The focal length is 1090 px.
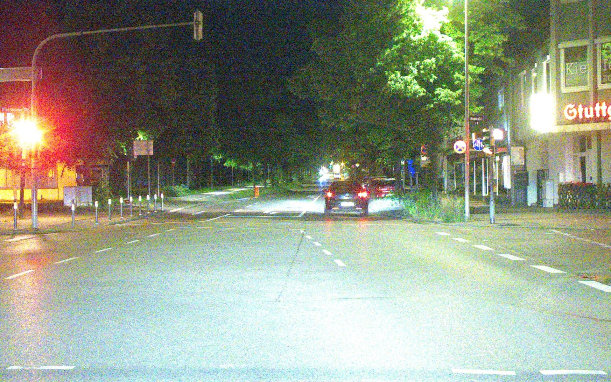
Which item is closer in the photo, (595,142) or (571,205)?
(571,205)

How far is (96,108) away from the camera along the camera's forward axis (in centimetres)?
5679

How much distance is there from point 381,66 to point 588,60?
7.84 metres

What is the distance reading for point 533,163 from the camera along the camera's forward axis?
2017 inches

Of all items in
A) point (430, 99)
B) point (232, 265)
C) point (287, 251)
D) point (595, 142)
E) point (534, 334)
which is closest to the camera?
point (534, 334)

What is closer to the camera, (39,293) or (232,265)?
(39,293)

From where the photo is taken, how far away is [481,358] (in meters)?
9.24

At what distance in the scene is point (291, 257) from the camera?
21.0 metres

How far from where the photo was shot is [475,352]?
31.7 ft

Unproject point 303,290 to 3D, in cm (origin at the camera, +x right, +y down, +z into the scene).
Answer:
(0, 137, 1463)

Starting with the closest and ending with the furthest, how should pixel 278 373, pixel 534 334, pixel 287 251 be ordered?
pixel 278 373
pixel 534 334
pixel 287 251

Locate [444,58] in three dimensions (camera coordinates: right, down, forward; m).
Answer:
(4.99, -4.52, 38.64)

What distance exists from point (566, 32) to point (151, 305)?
101ft

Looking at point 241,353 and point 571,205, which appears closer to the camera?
point 241,353

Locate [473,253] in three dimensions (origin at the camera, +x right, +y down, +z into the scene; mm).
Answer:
(3450, 1346, 22097)

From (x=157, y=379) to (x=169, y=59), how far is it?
58772mm

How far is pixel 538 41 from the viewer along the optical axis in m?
49.2

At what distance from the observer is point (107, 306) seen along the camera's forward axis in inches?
504

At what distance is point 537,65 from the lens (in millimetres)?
47849

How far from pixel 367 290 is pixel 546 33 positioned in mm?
34622

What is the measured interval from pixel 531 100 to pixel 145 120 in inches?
839

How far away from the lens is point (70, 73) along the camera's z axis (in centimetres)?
5968

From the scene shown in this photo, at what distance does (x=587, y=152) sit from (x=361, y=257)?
87.6 feet
